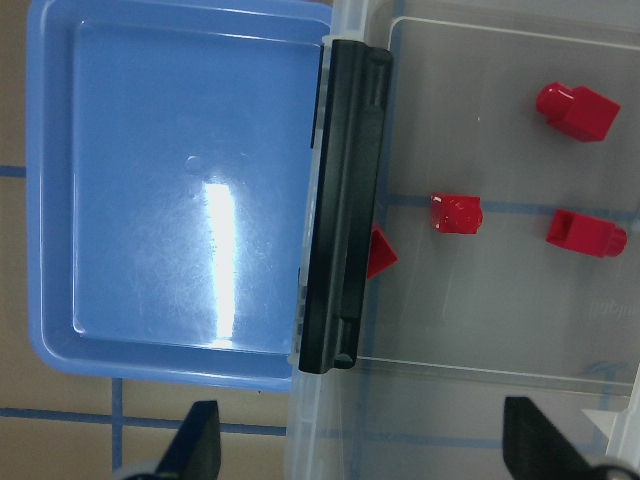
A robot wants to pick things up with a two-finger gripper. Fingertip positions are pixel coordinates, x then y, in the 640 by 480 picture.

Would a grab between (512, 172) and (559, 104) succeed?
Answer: No

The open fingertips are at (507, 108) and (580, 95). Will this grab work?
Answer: No

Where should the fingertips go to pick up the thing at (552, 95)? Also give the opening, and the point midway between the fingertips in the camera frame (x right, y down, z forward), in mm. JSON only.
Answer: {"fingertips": [[551, 140], [581, 82]], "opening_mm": 53, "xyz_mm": [209, -112, 397]}

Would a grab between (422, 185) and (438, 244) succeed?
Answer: No

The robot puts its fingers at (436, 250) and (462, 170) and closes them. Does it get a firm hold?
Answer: Yes

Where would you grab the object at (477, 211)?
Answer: [[451, 180], [458, 242]]

